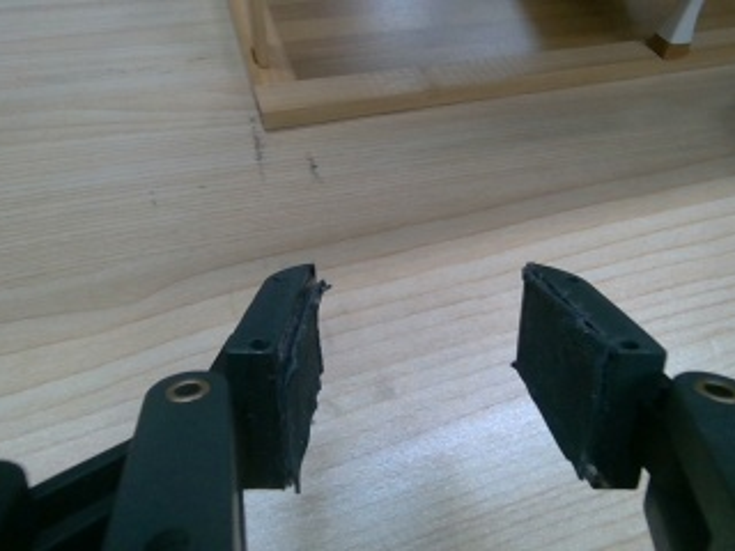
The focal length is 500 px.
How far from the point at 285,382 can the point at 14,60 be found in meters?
0.265

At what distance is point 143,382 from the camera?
0.147 metres

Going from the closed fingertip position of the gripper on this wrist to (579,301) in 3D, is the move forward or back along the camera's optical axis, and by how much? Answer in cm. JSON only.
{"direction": "back", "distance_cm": 2.9}

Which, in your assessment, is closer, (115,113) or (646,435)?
(646,435)

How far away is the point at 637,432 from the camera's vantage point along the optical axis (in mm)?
73

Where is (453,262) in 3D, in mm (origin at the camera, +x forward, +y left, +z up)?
(181, -31, 5)

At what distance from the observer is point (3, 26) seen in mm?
263

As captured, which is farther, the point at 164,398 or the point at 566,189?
the point at 566,189

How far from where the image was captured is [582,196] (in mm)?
205

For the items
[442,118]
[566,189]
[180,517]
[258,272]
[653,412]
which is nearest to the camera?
[180,517]

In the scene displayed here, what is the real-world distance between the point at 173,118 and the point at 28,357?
0.396ft

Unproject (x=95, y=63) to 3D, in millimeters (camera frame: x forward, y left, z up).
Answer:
(246, 135, 106)

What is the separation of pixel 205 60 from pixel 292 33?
4.8 cm

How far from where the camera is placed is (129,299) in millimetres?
165

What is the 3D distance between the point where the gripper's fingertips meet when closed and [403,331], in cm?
5.0

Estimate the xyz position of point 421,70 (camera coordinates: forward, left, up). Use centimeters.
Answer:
(23.9, -2.6, 9.8)

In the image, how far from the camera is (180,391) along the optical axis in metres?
0.069

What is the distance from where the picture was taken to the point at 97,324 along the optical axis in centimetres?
15.8

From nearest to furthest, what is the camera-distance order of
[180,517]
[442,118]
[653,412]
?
[180,517] < [653,412] < [442,118]

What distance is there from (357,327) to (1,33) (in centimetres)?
25.6

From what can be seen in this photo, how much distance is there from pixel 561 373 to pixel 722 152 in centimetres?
20.9

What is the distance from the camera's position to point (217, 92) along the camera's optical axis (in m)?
0.236

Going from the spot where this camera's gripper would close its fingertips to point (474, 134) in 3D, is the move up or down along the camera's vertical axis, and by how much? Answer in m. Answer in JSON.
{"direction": "up", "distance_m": 0.072}

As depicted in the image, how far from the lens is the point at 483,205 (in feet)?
0.654

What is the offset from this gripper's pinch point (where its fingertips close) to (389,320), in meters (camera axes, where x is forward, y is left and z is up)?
(0.051, 0.002, -0.007)

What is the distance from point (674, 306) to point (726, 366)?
25 millimetres
